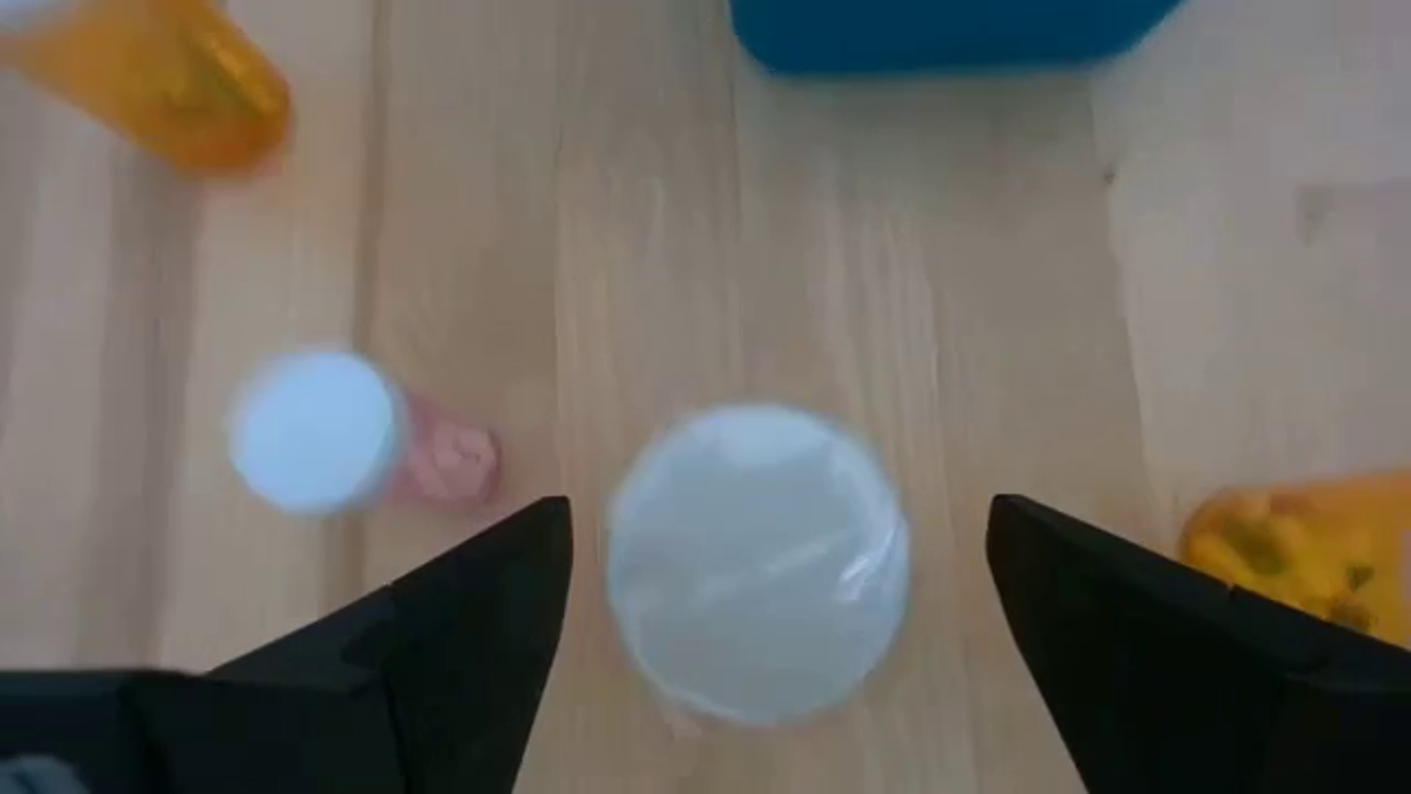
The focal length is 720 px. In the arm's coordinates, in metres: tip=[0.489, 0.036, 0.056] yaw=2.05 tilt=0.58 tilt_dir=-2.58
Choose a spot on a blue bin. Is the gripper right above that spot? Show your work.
Blue bin: at (810, 36)
Going straight down, the gripper lands at: (769, 535)
Error right in the image ~ 0.011 m
Error up in the image ~ 0.115 m
Image right, in the arm's axes = (cos(yaw), sin(yaw)) = (cos(2.05), sin(2.05)) = (-0.461, 0.887)
Image up, in the arm's axes = (-sin(yaw), cos(yaw)) = (-0.887, -0.461)
Move = error right * image right + error up * image up = 0.011 * (-0.461, 0.887) + 0.115 * (-0.887, -0.461) = (-0.107, -0.043) m
New position = tip + move = (0.489, 0.036) + (-0.107, -0.043) = (0.382, -0.007) m
Distance to move = sqrt((-0.107)**2 + (-0.043)**2) = 0.115 m
Lined up (within 0.02 m)? 0.115 >= 0.02, so no
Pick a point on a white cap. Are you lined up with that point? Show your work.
White cap: at (320, 411)
Going straight down, the gripper lands at: (769, 535)
Error right in the image ~ -0.071 m
Error up in the image ~ 0.017 m
Image right, in the arm's axes = (cos(yaw), sin(yaw)) = (cos(2.05), sin(2.05)) = (-0.461, 0.887)
Image up, in the arm's axes = (-sin(yaw), cos(yaw)) = (-0.887, -0.461)
Move = error right * image right + error up * image up = -0.071 * (-0.461, 0.887) + 0.017 * (-0.887, -0.461) = (0.018, -0.071) m
New position = tip + move = (0.489, 0.036) + (0.018, -0.071) = (0.507, -0.035) m
Distance to move = sqrt(0.018**2 + (-0.071)**2) = 0.073 m
Lined up (within 0.02 m)? 0.073 >= 0.02, so no
